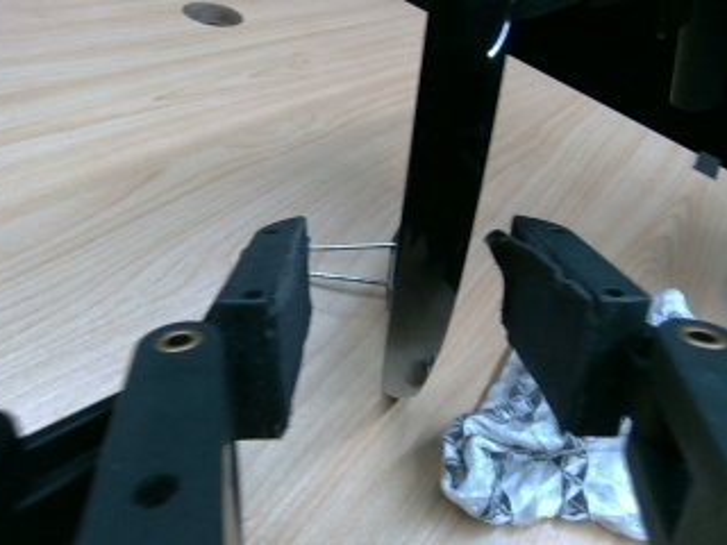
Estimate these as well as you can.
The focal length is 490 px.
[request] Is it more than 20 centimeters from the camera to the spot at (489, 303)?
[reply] Yes.
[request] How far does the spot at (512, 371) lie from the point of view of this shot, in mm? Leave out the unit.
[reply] 212
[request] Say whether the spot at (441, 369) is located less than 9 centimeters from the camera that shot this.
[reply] No.
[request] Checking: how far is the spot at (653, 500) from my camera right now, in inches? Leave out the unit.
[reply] 2.6
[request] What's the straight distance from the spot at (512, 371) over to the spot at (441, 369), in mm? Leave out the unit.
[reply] 30
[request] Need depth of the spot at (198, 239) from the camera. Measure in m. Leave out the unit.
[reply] 0.237
